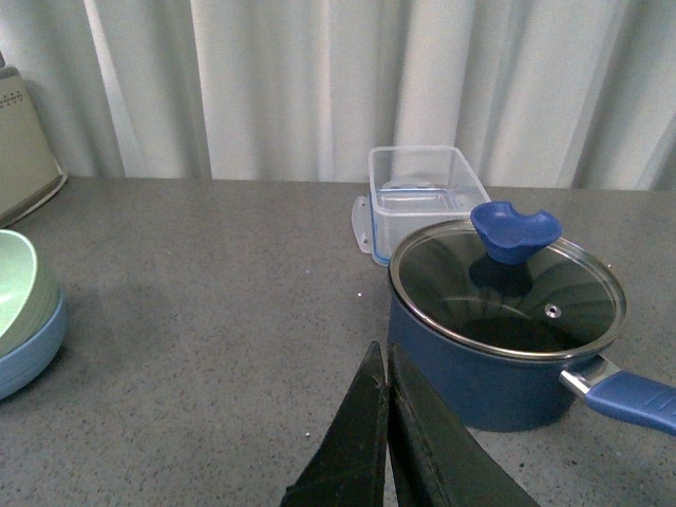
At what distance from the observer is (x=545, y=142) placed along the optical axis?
652 mm

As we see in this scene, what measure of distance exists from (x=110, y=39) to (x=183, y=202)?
24.1 cm

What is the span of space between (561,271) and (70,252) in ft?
1.779

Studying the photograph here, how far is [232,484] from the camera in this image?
27.8 centimetres

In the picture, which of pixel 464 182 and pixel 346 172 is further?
pixel 346 172

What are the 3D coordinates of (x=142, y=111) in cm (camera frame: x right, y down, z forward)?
(-30.4, -22.8, 64.6)

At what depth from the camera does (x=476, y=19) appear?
1.885 ft

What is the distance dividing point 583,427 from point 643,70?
1.868ft

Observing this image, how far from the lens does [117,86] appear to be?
24.52 inches

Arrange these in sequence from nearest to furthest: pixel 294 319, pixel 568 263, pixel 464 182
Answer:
pixel 568 263
pixel 294 319
pixel 464 182

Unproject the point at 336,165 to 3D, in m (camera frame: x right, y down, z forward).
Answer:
(-0.003, -0.153, 0.692)

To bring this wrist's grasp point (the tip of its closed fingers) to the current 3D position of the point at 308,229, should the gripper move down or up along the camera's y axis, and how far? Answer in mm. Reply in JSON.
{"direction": "up", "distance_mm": 61}

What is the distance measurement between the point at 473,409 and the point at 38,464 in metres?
0.306

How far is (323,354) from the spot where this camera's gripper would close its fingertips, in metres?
0.284

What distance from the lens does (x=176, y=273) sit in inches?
19.04

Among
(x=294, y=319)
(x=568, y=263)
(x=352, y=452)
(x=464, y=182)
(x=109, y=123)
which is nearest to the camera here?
(x=352, y=452)

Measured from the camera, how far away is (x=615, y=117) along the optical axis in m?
0.667

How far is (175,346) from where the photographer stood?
0.384 meters

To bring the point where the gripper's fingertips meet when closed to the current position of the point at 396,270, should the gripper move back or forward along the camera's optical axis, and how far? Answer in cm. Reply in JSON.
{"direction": "forward", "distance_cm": 22.6}

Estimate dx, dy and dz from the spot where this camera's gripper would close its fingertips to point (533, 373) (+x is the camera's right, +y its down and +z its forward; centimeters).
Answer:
(11.6, 5.0, 16.4)

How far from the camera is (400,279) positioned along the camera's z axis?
0.319 meters

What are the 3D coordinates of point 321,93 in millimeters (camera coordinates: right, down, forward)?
(-26, -251, 637)

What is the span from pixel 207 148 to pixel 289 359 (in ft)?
1.525

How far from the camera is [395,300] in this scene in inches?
12.49

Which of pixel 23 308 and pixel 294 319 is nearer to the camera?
pixel 23 308

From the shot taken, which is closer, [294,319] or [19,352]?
[19,352]

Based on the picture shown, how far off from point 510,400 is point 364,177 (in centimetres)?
48.3
